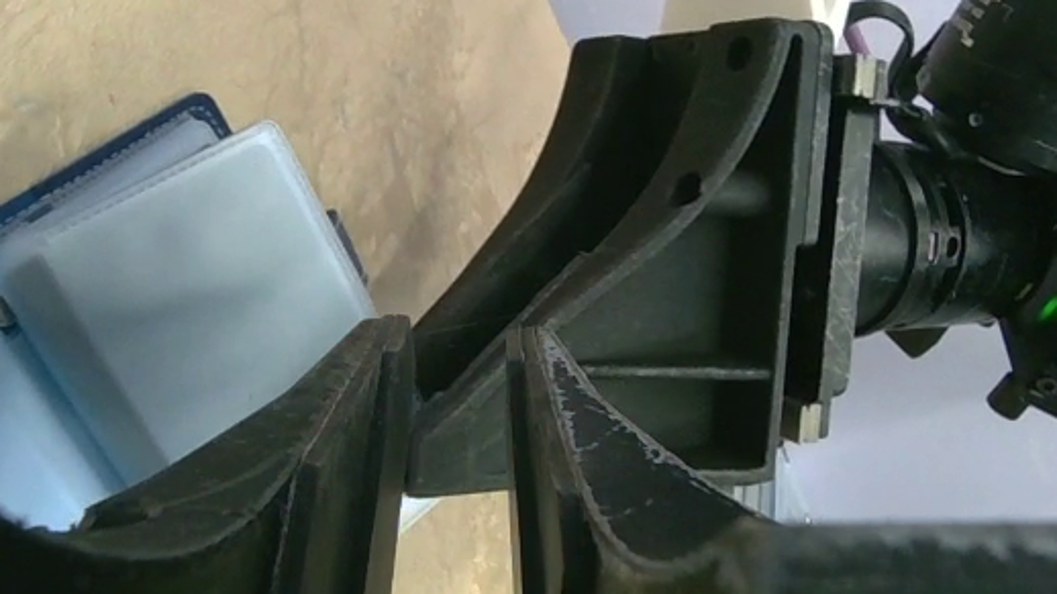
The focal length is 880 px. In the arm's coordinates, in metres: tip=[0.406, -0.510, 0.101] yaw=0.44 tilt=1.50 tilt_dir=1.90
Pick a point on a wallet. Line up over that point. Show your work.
Wallet: at (103, 323)
Where the gripper would land: (135, 428)
Offset right in the image ~ -0.027 m
Offset up in the image ~ 0.009 m
Image right, in the arm's axes = (cos(yaw), sin(yaw)) = (cos(0.44), sin(0.44)) = (0.905, 0.426)
Image up, in the arm's axes = (-sin(yaw), cos(yaw)) = (-0.426, 0.905)
Move = offset right * image right + offset up * image up = -0.027 * (0.905, 0.426) + 0.009 * (-0.426, 0.905) = (-0.028, -0.003) m
Goal = tip + move = (0.406, -0.510) + (-0.028, -0.003) = (0.378, -0.513) m
Length of the move = sqrt((-0.028)**2 + (-0.003)**2) = 0.028 m
Lined up already (within 0.02 m)? 0.028 >= 0.02, so no
